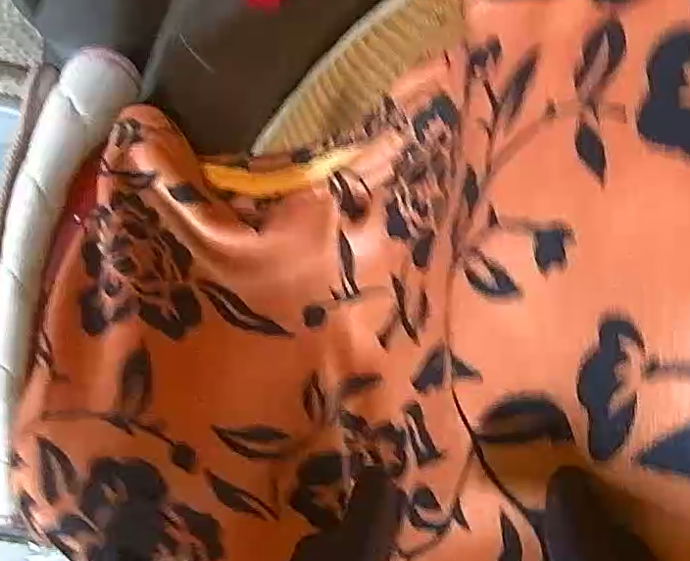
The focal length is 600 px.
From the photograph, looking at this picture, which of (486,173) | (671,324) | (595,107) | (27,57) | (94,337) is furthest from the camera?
(27,57)

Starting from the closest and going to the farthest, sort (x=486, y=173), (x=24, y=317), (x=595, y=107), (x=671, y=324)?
(x=671, y=324), (x=595, y=107), (x=486, y=173), (x=24, y=317)

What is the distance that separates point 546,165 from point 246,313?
0.474ft

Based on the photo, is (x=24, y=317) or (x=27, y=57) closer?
(x=24, y=317)

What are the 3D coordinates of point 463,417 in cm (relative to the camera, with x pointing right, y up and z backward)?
(3.0, -3.5, -15.0)

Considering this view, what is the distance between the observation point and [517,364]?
0.133 meters

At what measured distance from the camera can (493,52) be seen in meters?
0.167

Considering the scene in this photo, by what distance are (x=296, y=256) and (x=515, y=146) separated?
4.85 inches

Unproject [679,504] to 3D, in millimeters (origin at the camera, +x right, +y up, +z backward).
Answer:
(56, -38, -87)

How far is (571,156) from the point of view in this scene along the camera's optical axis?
127mm

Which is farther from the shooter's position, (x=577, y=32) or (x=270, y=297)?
(x=270, y=297)

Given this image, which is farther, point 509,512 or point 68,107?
point 68,107

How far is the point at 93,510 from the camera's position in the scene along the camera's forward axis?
0.192m

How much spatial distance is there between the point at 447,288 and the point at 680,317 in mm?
81

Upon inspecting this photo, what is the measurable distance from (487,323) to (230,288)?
0.431 ft

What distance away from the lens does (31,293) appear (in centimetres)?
60.4

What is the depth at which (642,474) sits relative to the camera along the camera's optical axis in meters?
0.095

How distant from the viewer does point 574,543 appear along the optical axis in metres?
0.084

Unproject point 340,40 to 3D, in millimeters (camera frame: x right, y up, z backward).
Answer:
(-10, 206, -498)

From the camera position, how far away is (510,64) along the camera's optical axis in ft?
0.520

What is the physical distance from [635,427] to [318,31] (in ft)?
1.722

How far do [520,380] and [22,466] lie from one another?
0.602 ft

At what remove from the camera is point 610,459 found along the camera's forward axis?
0.338 ft
